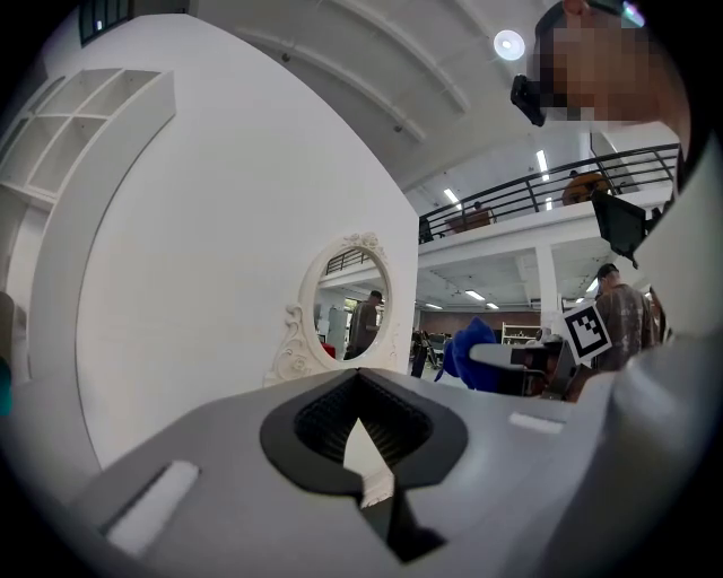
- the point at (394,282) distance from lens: 38.8in
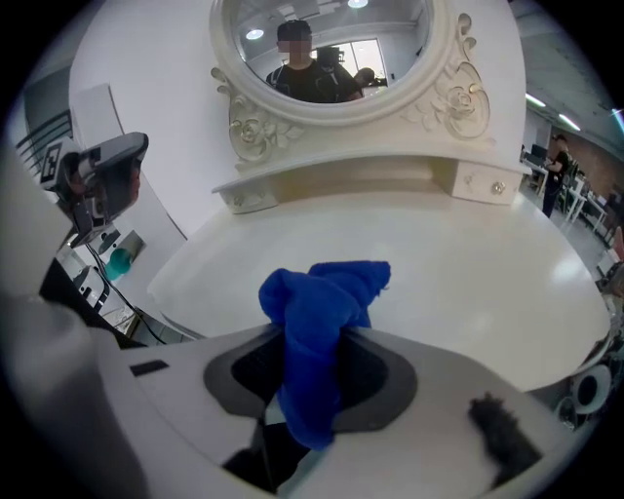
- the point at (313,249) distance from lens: 8.0in
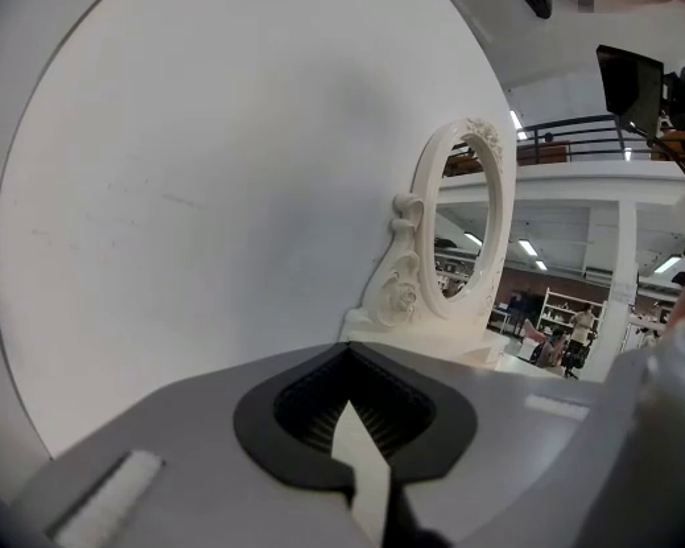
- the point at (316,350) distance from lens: 4.1in
